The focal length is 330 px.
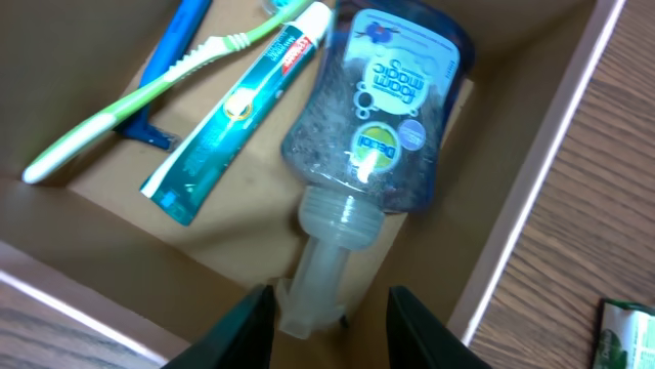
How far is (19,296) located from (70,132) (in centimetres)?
9.8

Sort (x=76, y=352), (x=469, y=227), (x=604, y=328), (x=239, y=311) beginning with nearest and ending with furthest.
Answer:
(x=239, y=311), (x=469, y=227), (x=76, y=352), (x=604, y=328)

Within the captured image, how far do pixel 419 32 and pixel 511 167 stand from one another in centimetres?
8.5

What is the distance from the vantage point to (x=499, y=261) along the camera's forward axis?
104 millimetres

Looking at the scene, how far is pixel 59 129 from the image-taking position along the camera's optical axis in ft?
0.53

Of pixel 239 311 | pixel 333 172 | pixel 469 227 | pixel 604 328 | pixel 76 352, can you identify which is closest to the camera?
pixel 239 311

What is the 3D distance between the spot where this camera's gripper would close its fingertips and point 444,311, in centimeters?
4.5

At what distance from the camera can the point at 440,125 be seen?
6.59 inches

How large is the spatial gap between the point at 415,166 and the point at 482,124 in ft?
0.14

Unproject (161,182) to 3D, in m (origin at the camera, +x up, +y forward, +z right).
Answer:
(0.000, 0.171, -0.085)

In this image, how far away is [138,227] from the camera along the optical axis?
18.5 centimetres

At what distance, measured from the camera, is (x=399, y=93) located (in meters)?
0.16

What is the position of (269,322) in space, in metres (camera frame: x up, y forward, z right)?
(-0.040, 0.096, -0.016)

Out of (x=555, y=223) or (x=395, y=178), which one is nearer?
(x=395, y=178)

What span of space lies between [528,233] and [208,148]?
20.2 centimetres

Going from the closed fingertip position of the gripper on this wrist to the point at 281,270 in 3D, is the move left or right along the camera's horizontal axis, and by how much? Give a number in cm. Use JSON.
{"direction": "left", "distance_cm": 2.4}

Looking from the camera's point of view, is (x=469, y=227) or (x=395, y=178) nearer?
(x=469, y=227)

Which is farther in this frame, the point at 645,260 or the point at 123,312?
the point at 645,260

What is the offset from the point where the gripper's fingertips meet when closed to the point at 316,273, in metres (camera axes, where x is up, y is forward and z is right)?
(-0.007, 0.061, -0.003)

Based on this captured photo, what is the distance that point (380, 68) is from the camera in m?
0.16

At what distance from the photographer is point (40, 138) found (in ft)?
0.51

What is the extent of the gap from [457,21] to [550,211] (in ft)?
0.44

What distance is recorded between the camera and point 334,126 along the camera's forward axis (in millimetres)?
159

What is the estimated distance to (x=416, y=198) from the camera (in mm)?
162

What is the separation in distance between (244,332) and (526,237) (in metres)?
0.20

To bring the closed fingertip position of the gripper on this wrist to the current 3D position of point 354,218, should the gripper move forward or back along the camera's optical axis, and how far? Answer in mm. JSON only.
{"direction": "forward", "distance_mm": 62}

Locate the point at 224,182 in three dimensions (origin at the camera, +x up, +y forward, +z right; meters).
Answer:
(0.000, 0.194, -0.058)
